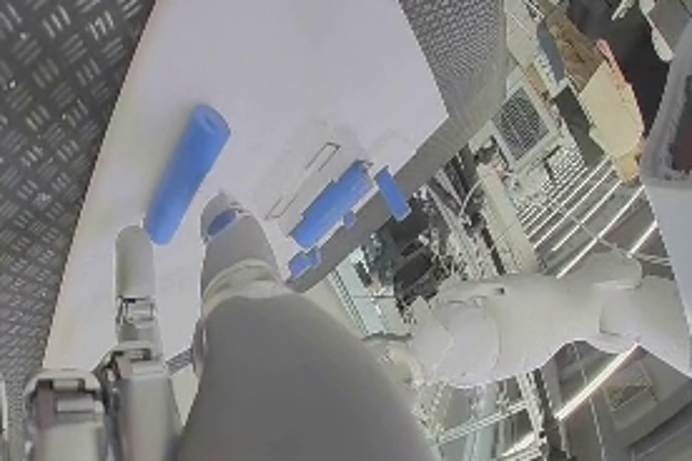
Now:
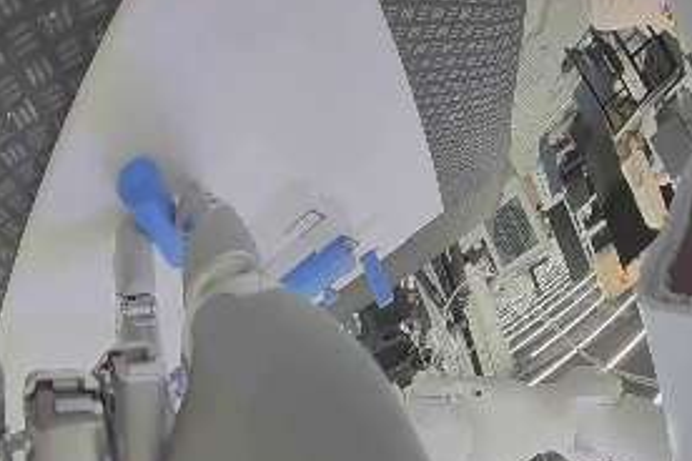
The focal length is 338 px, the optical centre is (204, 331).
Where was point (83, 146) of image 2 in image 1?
[130, 130]
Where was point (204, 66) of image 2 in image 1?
[227, 38]
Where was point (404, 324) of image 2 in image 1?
[423, 235]
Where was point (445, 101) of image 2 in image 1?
[437, 17]
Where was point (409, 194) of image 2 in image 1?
[414, 109]
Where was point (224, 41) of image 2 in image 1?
[243, 13]
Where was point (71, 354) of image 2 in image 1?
hidden
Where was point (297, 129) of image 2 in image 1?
[309, 73]
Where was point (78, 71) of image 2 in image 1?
[122, 65]
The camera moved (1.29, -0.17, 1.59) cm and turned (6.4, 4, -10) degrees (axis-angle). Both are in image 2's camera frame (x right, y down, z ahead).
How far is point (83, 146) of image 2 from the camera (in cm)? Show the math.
Same point in image 1: (130, 130)
Lens distortion: too large to triangulate
Depth ≈ 9.2 cm
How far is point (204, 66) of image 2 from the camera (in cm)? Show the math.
Same point in image 1: (227, 38)
Lens distortion: too large to triangulate
Depth ≈ 8.6 cm
